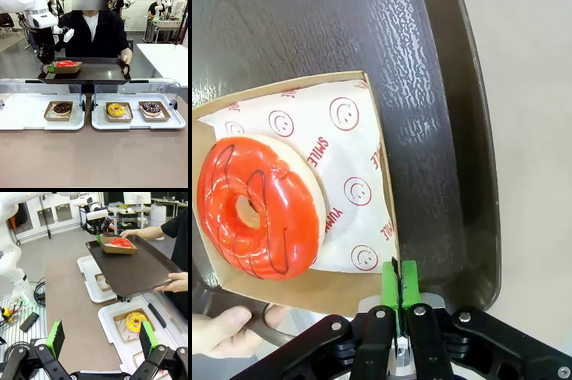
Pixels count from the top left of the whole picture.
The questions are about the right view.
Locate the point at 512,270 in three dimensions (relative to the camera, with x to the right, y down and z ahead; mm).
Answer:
(235, 142, 464)

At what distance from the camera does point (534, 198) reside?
17.29 inches

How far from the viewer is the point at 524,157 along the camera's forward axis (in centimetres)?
42.3

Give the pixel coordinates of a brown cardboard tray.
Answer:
(281, 289)

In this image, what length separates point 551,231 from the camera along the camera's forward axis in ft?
1.49

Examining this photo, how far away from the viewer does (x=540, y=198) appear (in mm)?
440

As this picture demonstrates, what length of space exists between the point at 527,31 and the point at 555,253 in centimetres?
39.8

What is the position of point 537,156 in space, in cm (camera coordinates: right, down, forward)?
(25.7, -5.6, 42.5)

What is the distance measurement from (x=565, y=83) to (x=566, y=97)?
2.5 centimetres

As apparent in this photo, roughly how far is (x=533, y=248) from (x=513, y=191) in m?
0.12

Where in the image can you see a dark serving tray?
(440, 118)

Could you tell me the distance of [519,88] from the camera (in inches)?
15.78

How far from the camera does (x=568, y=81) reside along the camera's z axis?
40.0 centimetres

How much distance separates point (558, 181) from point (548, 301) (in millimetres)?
248

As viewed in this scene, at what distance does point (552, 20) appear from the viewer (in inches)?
14.73

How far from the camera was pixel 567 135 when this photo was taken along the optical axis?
42.0 cm

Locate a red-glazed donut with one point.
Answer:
[256, 208]
